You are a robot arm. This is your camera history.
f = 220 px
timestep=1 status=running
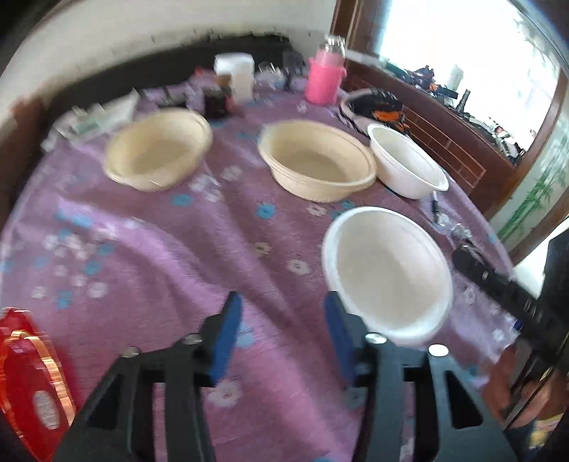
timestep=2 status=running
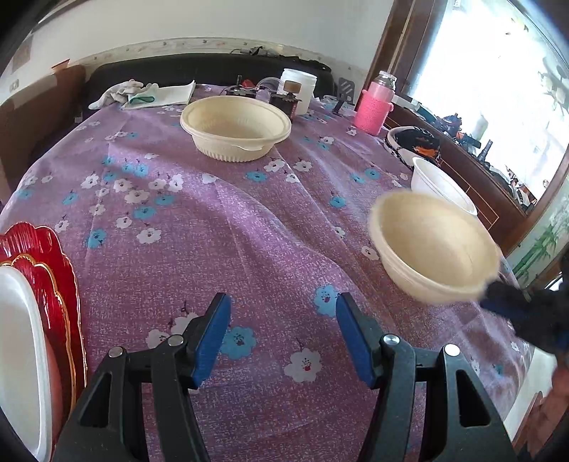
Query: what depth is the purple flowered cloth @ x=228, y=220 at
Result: Maybe 0.192 m.
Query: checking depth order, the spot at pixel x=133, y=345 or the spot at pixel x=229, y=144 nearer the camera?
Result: the spot at pixel x=133, y=345
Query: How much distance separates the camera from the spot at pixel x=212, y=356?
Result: It's about 0.080 m away.
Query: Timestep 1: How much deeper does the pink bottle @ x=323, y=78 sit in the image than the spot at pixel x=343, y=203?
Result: Estimated 0.141 m.
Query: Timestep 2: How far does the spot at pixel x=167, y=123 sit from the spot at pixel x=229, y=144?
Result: I'd say 0.213 m.
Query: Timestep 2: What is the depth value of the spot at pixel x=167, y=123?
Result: Roughly 0.313 m.
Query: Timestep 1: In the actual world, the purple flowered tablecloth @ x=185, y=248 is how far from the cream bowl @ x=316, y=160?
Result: I'd say 0.223 m.
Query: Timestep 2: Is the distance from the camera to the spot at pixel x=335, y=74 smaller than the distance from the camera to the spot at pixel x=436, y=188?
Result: No
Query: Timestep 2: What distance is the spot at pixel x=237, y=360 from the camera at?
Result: 0.118 m, roughly.
